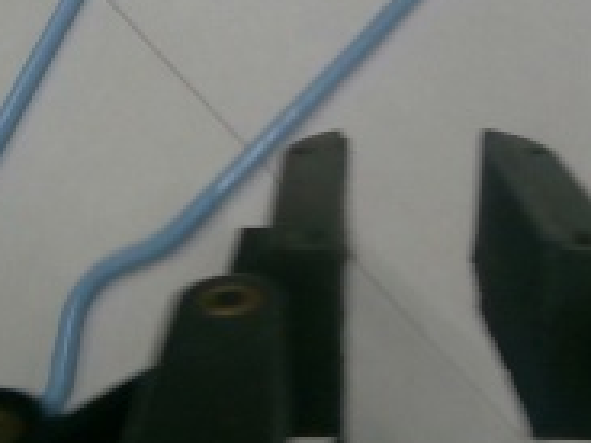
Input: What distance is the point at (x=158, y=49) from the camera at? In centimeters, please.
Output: 17cm
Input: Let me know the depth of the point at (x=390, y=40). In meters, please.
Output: 0.17m
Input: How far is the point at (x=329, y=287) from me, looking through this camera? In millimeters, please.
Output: 77mm
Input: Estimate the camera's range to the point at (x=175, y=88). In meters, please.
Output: 0.17m
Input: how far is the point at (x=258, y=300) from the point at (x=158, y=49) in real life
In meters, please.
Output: 0.12m
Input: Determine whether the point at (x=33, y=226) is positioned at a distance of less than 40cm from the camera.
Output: yep
